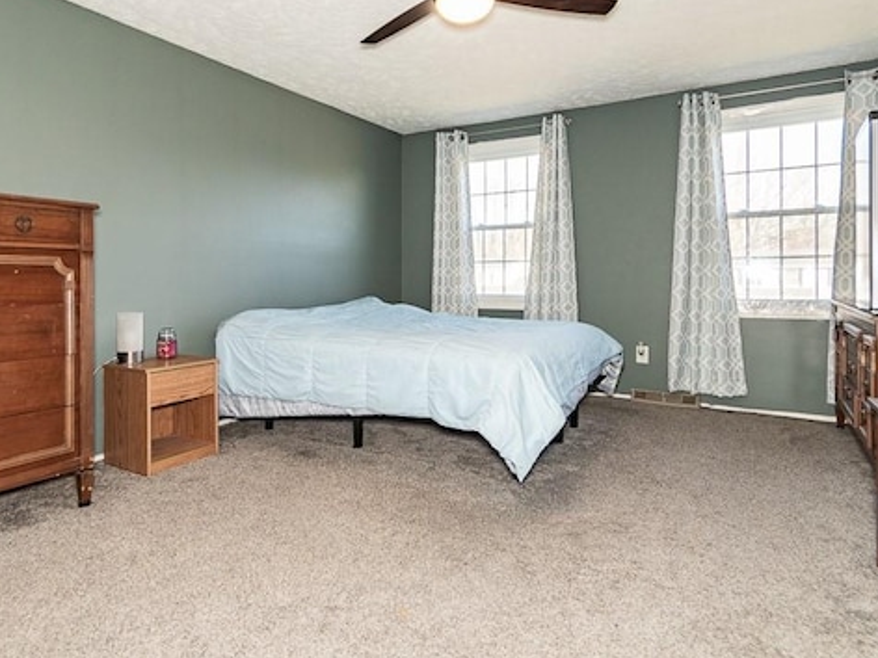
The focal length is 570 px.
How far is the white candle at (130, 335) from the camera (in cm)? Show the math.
Endpoints: (129, 311), (129, 365)
Actual size ≈ 28.4 cm
Size in the image = 365 − 311 = 54 px
Depth = focal length × actual size ÷ size in the image = 570 × 28.4 ÷ 54 = 299.8 cm
